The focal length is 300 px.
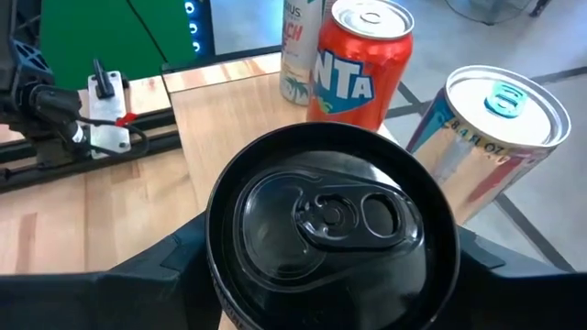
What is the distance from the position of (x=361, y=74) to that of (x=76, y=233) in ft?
1.26

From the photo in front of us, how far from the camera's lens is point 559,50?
2355 mm

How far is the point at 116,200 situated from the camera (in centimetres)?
39.5

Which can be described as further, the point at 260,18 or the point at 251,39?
the point at 260,18

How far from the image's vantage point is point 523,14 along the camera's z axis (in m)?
2.71

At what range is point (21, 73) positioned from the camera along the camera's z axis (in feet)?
0.99

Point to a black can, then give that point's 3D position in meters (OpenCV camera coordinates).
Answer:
(331, 220), at (0.009, 0.013, 0.066)

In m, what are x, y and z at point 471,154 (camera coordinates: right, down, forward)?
(0.078, -0.003, 0.129)

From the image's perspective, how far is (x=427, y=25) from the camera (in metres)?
2.50

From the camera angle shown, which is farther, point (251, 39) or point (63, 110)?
point (251, 39)

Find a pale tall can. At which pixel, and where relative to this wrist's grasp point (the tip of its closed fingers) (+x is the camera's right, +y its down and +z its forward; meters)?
[298,41], offset (-0.006, -0.122, 0.146)

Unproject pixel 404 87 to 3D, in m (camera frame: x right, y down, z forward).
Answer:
(0.728, -0.490, 1.949)

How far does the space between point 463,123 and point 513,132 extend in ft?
0.06

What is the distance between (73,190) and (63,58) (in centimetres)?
108.1

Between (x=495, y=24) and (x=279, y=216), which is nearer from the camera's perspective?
(x=279, y=216)

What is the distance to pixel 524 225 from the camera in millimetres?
1377

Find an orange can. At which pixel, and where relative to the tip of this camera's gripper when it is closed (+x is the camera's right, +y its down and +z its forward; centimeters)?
(357, 63), offset (3.0, -8.1, 8.1)

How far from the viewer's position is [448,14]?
264.0cm

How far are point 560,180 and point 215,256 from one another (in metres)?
2.07

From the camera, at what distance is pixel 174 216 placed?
15.20 inches
